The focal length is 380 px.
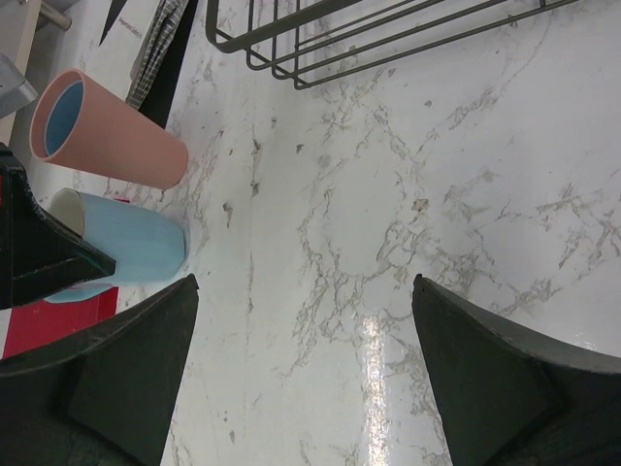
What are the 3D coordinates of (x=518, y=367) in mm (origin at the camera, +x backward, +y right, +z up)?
(-75, 42, -26)

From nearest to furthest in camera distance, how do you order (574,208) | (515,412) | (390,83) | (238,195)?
(515,412) < (574,208) < (390,83) < (238,195)

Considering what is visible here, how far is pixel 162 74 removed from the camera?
0.488 metres

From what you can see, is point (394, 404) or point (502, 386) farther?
point (394, 404)

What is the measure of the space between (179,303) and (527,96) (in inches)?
10.44

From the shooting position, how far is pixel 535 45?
266mm

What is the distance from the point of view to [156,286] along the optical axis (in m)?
0.409

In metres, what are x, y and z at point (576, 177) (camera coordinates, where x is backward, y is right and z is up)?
(-0.237, 0.169, 0.036)

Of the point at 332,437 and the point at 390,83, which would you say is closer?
the point at 332,437

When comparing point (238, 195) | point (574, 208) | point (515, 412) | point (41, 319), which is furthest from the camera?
point (41, 319)

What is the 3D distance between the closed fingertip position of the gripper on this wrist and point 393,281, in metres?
0.148

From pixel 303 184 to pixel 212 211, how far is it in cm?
10.9

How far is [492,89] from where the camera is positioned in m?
0.274

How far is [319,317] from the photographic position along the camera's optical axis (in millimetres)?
305

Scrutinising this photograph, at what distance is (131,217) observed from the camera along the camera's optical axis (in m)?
0.345

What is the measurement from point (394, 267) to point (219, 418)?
8.06 inches

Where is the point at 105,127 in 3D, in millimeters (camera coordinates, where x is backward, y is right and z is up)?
(-331, -179, 93)

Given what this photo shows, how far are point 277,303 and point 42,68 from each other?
68.8cm

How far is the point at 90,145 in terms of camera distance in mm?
327

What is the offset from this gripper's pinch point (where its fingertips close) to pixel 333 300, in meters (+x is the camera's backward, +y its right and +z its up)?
(-0.154, 0.022, -0.032)

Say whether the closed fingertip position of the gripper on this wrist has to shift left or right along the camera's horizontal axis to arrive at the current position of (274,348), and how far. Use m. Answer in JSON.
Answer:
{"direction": "left", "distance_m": 0.027}

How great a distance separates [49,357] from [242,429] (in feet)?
0.928

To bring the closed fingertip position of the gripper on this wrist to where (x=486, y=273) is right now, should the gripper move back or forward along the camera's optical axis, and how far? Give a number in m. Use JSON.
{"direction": "forward", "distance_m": 0.102}

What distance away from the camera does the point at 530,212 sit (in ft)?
0.806

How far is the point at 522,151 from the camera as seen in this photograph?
0.839 ft

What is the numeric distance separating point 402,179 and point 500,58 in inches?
4.39

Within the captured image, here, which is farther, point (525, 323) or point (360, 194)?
point (360, 194)
